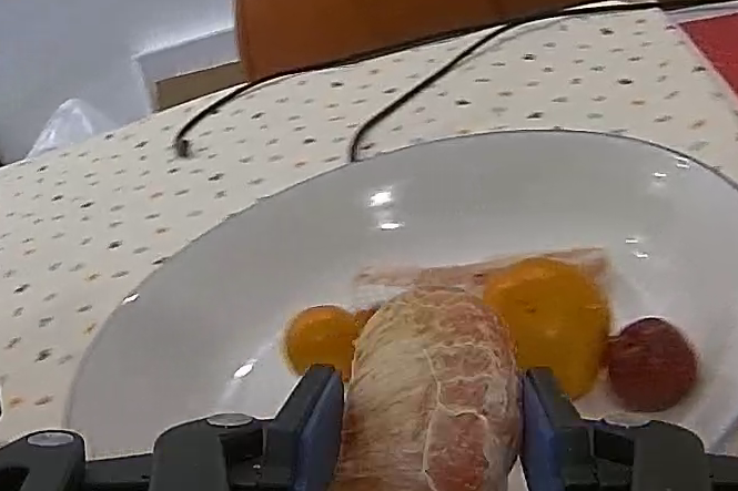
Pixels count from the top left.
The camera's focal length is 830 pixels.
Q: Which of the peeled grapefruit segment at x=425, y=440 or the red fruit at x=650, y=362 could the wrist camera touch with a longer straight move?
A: the red fruit
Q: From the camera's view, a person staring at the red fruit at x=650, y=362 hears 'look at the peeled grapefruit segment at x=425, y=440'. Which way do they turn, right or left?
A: left
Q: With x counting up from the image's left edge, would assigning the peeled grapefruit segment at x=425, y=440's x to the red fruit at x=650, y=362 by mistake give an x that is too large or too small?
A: too small
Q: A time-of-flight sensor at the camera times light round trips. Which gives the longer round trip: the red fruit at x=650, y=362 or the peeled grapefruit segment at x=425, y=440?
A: the red fruit
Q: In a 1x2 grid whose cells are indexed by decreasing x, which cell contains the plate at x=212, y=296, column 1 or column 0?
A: column 1
